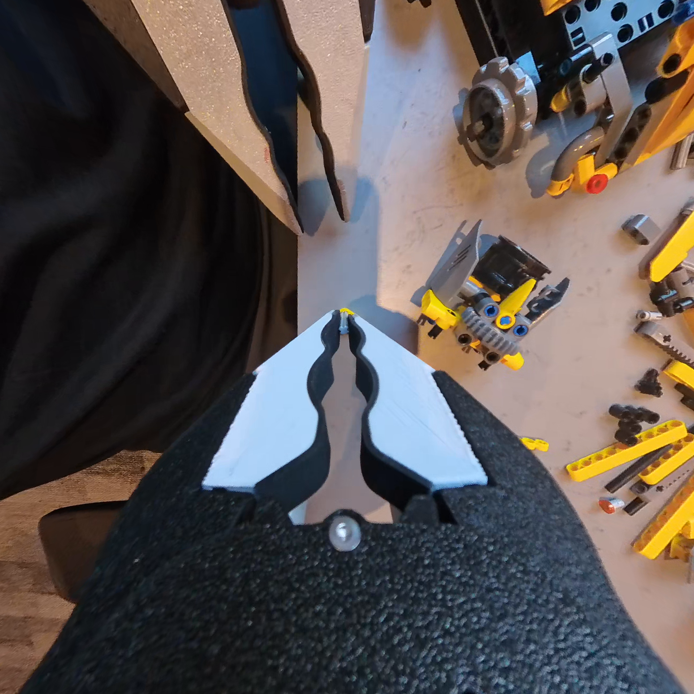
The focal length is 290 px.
> quick check: point 292,223 or point 552,390 closer to cam?
point 292,223
> quick check: point 75,500 or point 568,201 closer to cam?
point 568,201
> quick check: point 557,500 or point 674,648 closer to cam?
point 557,500
> At what distance from the camera does point 639,423 appear? In inches, please. Number only.
6.9
> Point 568,201 to point 75,500, how far? In inches, please. Number only.
59.0
> Using depth, how far is point 292,223 from point 552,390? In inches, please. Number only.
7.1
